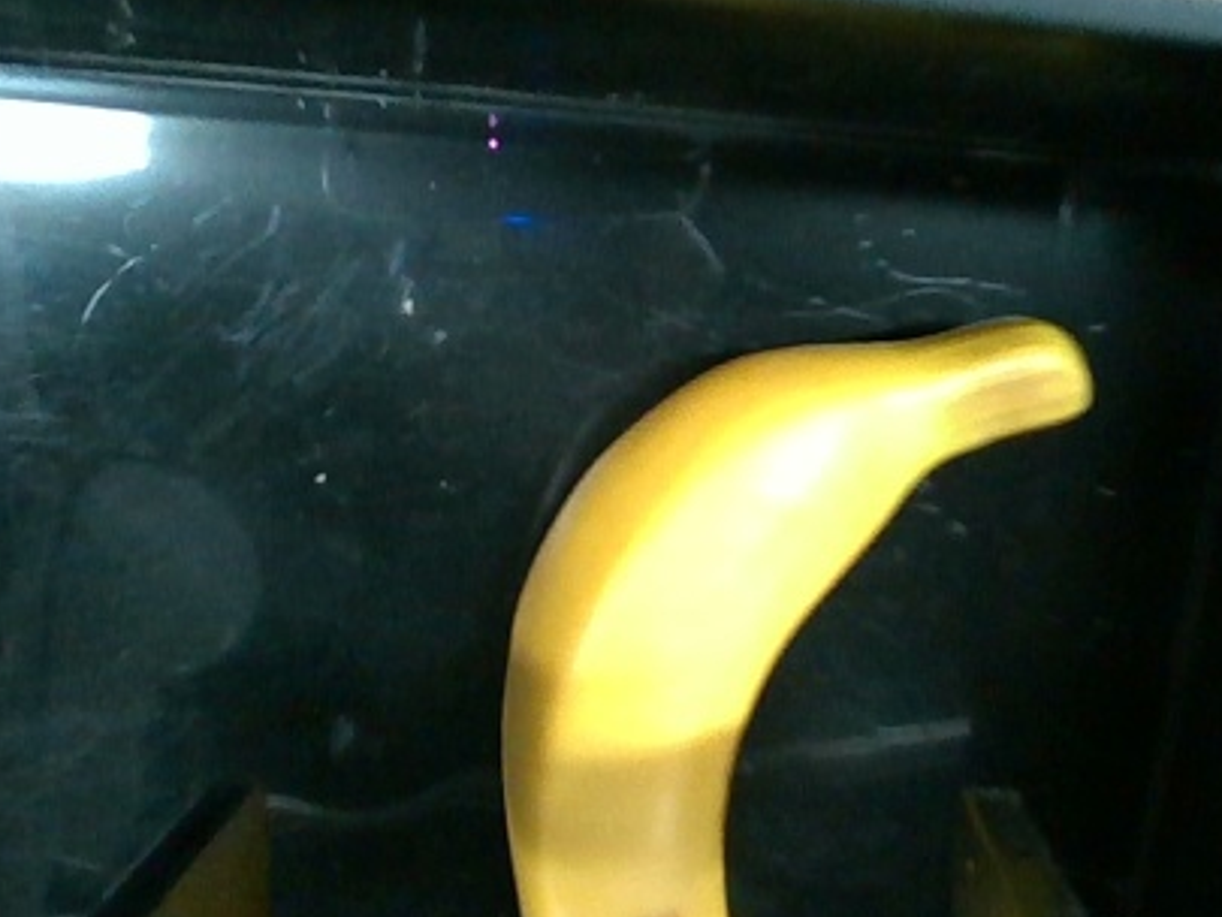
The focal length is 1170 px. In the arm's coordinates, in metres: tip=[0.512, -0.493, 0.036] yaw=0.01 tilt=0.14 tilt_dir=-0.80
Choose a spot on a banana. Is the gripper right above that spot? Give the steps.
Banana: pixel (677, 704)
Going straight down, the gripper lands at: (612, 852)
Error right in the picture ≈ 0.010 m
Error up in the picture ≈ 0.022 m
Picture right, in the arm's axes = (cos(yaw), sin(yaw)) = (cos(0.01), sin(0.01)) = (1.000, 0.010)
Picture up, in the arm's axes = (-sin(yaw), cos(yaw)) = (-0.010, 1.000)
Move = error right * picture right + error up * picture up = 0.010 * (1.000, 0.010) + 0.022 * (-0.010, 1.000) = (0.010, 0.022) m
Target = tip + move = (0.512, -0.493) + (0.010, 0.022) = (0.522, -0.471) m
Distance to move = sqrt(0.010^2 + 0.022^2) = 0.024 m
Lined up (within 0.02 m)? 0.024 >= 0.02, so no
